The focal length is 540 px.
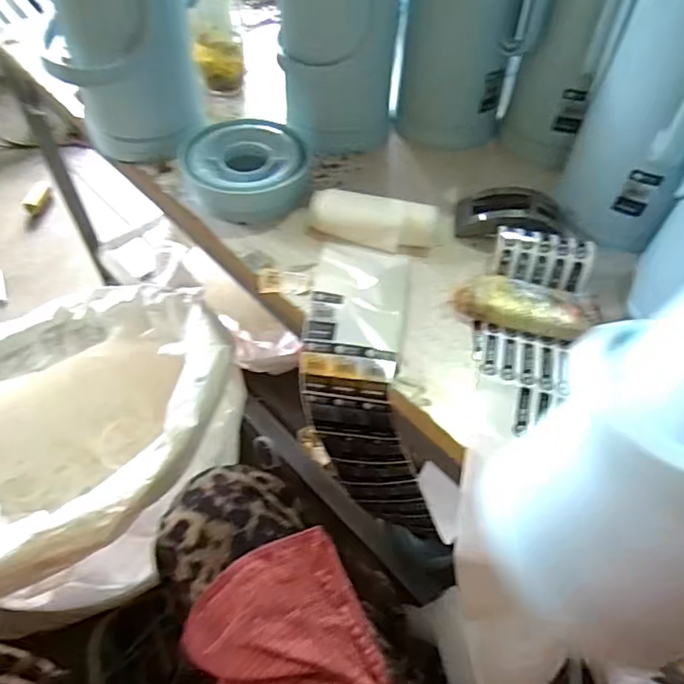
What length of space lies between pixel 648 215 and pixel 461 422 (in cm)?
32.4

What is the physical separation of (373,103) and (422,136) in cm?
8.6

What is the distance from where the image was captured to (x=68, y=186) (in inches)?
45.67

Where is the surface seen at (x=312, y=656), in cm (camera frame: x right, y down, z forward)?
(-2.3, 24.4, 41.8)

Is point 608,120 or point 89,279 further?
point 89,279

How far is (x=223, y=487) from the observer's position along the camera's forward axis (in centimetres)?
48.7

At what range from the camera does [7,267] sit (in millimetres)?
1532

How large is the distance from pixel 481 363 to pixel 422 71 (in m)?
0.417

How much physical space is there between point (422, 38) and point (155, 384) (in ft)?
1.867

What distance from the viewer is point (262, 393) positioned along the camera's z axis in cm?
105.6

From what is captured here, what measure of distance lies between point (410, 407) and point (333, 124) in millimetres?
407

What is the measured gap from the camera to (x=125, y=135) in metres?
0.681

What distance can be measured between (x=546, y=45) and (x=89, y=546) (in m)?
0.750

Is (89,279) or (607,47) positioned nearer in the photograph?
(607,47)

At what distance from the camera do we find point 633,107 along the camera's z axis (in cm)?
55.4

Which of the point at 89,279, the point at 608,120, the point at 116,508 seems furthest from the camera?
the point at 89,279

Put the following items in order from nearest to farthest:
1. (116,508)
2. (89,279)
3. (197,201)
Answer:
(116,508)
(197,201)
(89,279)

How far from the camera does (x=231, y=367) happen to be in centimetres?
66.3

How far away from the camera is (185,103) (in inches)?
27.17

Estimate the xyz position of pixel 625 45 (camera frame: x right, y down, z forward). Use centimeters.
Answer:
(28.5, -29.8, 54.2)

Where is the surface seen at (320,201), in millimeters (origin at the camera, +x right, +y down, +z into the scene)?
(-25, -167, 638)

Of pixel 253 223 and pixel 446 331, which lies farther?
pixel 253 223

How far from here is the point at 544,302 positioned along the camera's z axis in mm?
559
